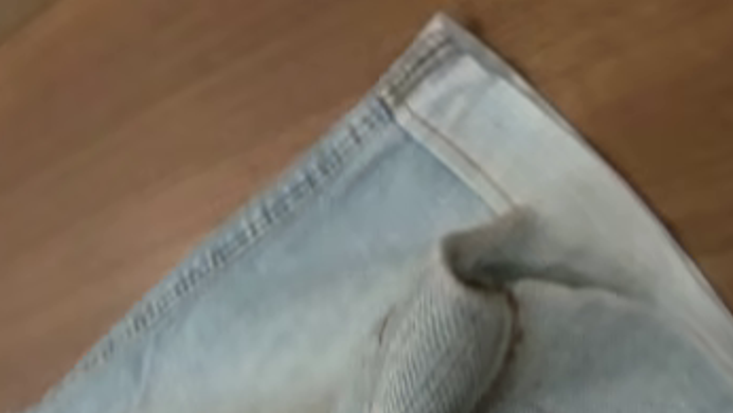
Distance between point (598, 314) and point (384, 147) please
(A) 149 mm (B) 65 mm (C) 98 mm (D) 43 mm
(C) 98 mm

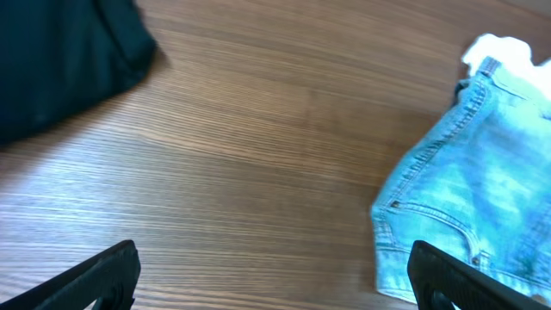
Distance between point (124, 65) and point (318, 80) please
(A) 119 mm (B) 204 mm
(B) 204 mm

